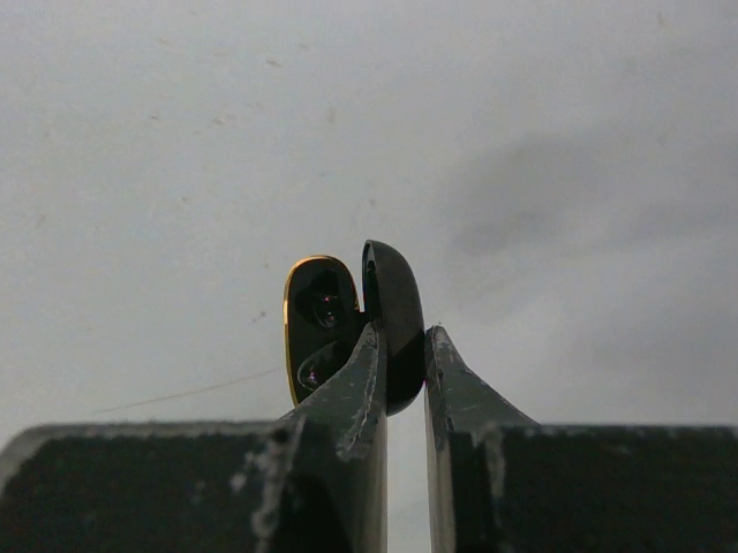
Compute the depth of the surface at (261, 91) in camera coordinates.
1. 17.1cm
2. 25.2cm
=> 2
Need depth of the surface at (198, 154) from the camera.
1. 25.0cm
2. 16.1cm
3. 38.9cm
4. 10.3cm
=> 1
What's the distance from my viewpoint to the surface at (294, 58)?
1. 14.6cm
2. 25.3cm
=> 2
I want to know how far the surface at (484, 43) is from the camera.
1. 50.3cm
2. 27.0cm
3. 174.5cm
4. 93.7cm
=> 2
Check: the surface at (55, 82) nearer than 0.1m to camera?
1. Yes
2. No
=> 2
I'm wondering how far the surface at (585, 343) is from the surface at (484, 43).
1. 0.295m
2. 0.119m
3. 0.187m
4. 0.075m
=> 3
